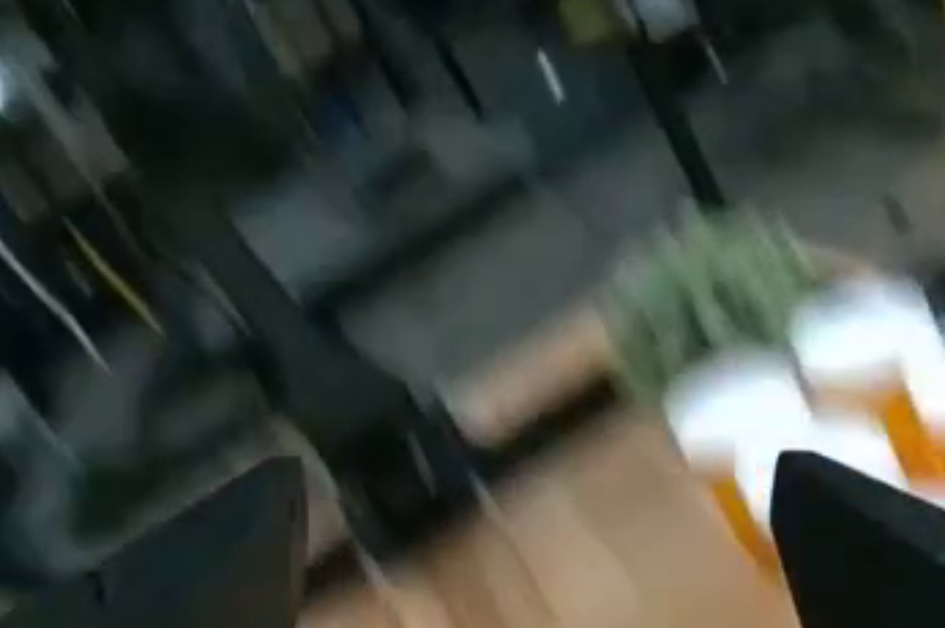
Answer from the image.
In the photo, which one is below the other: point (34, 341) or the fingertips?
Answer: the fingertips
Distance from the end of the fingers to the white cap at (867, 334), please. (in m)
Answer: 0.235
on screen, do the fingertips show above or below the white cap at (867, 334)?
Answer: below
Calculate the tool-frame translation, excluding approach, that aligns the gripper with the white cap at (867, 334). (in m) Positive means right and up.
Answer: [0.127, -0.051]
